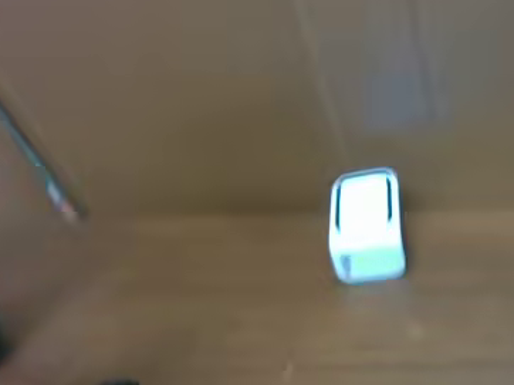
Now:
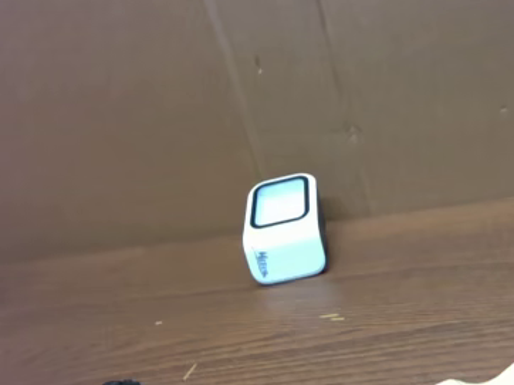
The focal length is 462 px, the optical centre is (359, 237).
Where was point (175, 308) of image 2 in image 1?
[265, 299]
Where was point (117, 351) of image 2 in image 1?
[219, 339]
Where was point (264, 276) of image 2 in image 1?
[348, 278]
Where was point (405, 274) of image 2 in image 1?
[481, 291]
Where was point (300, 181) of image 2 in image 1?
[383, 179]
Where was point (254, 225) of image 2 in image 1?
[339, 225]
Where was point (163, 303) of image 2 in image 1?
[254, 290]
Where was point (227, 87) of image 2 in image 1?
[311, 80]
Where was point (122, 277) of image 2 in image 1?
[212, 254]
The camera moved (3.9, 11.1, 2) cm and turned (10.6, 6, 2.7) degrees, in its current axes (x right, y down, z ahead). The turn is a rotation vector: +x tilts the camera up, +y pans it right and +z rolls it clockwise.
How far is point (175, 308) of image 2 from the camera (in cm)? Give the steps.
Match in image 1: (265, 299)
Lens distortion: small
With the camera's turn undone = (265, 299) rotated by (-10.6, -6, -2.7) degrees = (213, 398)
Shift in y = 398 − 308 = 90 px
Pixels from centre = 398 − 237 = 161 px
Depth = (focal length × move down − pixels from centre × move ahead) / shift = (462 × 11.1 − 161 × 2) / 90 = (5128.2 − 322) / 90 = 4806.2 / 90 = 53.4 cm
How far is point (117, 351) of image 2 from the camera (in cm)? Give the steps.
Match in image 1: (219, 339)
Lens distortion: small
With the camera's turn undone = (219, 339) rotated by (-10.6, -6, -2.7) degrees = (161, 448)
Shift in y = 448 − 351 = 97 px
Pixels from centre = 448 − 237 = 211 px
Depth = (focal length × move down − pixels from centre × move ahead) / shift = (462 × 11.1 − 211 × 2) / 97 = (5128.2 − 422) / 97 = 4706.2 / 97 = 48.5 cm
